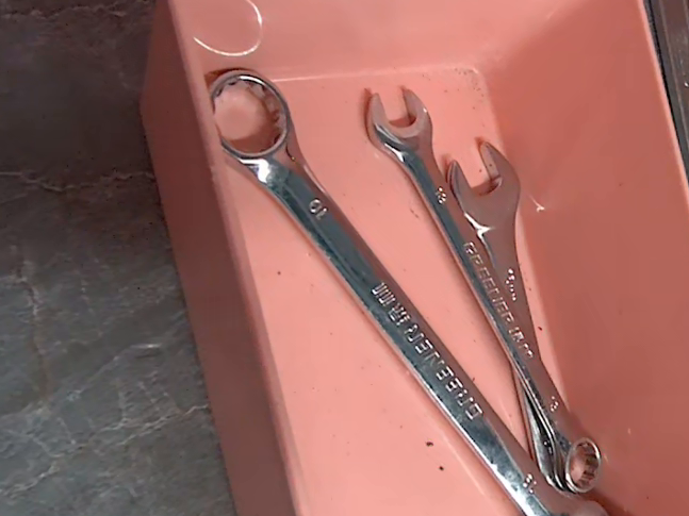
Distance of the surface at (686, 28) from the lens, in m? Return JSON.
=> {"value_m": 0.361}
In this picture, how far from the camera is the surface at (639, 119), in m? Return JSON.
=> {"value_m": 0.237}
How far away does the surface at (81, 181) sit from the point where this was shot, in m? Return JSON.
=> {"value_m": 0.237}
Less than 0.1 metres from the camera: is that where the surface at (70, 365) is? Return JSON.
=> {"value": false}
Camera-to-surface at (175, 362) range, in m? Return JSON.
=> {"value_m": 0.240}
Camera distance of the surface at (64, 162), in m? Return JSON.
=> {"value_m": 0.237}
